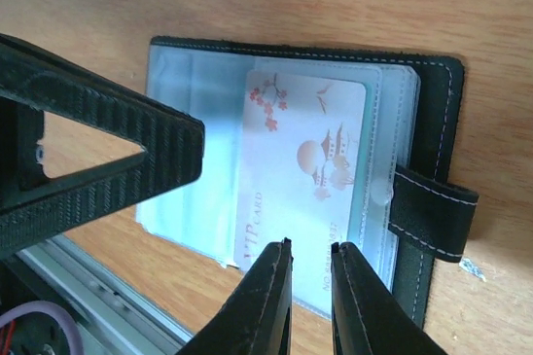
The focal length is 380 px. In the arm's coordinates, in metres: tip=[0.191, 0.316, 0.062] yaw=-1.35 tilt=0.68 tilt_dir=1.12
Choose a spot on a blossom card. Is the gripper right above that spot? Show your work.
Blossom card: pixel (303, 121)
Spot straight below the gripper: (373, 223)
Offset right in the picture ≈ -0.027 m
Offset up in the picture ≈ 0.034 m
Picture right, in the arm's axes = (cos(yaw), sin(yaw)) = (cos(-1.35), sin(-1.35)) = (0.219, -0.976)
Picture up, in the arm's axes = (-sin(yaw), cos(yaw)) = (0.976, 0.219)
Move = offset right × picture right + offset up × picture up = -0.027 × (0.219, -0.976) + 0.034 × (0.976, 0.219) = (0.027, 0.034) m
Goal = tip + move = (0.191, 0.316) + (0.027, 0.034) = (0.218, 0.350) m
Length of the move = √(0.027² + 0.034²) = 0.043 m
Lined up (within 0.02 m)? 0.043 ≥ 0.02, so no
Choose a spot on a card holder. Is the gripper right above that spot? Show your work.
Card holder: pixel (431, 213)
Spot straight below the gripper: (373, 223)
Offset right in the picture ≈ 0.020 m
Offset up in the picture ≈ 0.008 m
Picture right, in the arm's axes = (cos(yaw), sin(yaw)) = (cos(-1.35), sin(-1.35)) = (0.219, -0.976)
Picture up, in the arm's axes = (-sin(yaw), cos(yaw)) = (0.976, 0.219)
Move = offset right × picture right + offset up × picture up = 0.020 × (0.219, -0.976) + 0.008 × (0.976, 0.219) = (0.012, -0.018) m
Goal = tip + move = (0.191, 0.316) + (0.012, -0.018) = (0.203, 0.298) m
Length of the move = √(0.012² + (-0.018)²) = 0.022 m
Lined up (within 0.02 m)? 0.022 ≥ 0.02, so no
